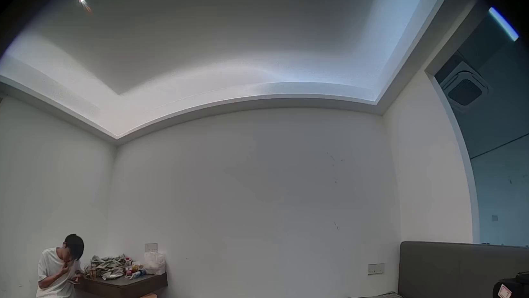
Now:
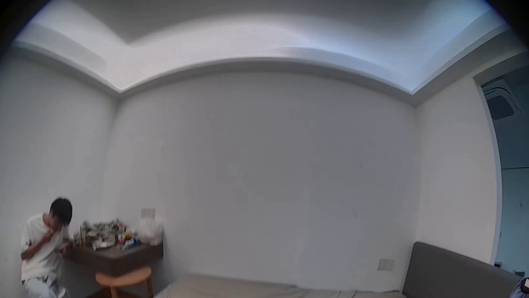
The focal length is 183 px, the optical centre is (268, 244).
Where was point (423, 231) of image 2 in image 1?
[406, 230]
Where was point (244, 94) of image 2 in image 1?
[225, 133]
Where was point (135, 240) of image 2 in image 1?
[141, 271]
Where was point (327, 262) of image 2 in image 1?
[317, 274]
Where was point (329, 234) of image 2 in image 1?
[315, 249]
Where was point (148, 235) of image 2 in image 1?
[152, 266]
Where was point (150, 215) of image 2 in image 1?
[153, 249]
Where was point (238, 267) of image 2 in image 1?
[236, 289]
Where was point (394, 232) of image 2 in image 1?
[379, 237]
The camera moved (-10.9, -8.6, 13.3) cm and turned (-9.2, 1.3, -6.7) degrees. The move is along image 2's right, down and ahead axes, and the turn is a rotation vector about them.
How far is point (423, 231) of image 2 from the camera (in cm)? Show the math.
Match in image 1: (406, 230)
Lens distortion: too large to triangulate
Depth by eye ≈ 122.0 cm
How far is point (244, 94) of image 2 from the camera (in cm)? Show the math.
Match in image 1: (225, 133)
Lens distortion: too large to triangulate
Depth by eye ≈ 122.1 cm
